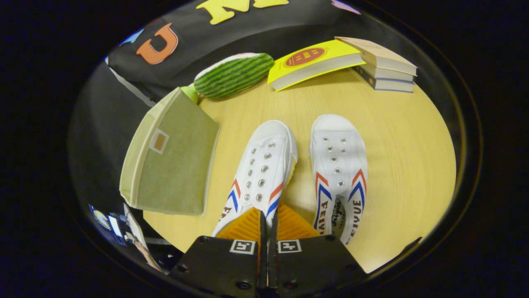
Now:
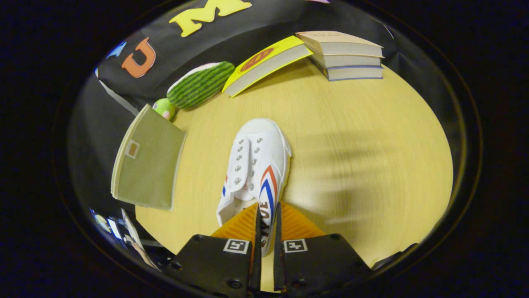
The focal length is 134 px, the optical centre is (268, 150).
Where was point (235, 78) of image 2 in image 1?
[285, 72]
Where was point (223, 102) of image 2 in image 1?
[266, 94]
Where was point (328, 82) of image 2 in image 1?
[374, 91]
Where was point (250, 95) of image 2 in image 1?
[299, 91]
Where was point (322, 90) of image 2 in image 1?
[370, 97]
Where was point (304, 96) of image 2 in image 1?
[357, 100]
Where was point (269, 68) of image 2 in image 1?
[324, 68]
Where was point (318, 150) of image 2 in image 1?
[378, 152]
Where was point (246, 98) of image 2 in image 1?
[295, 93]
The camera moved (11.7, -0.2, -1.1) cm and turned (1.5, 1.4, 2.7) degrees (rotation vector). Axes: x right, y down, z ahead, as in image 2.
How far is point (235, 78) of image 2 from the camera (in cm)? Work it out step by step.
In image 1: (285, 72)
Lens distortion: too large to triangulate
Estimated depth: about 30.9 cm
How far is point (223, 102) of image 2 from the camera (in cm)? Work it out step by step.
In image 1: (266, 94)
Lens distortion: too large to triangulate
Estimated depth: about 37.2 cm
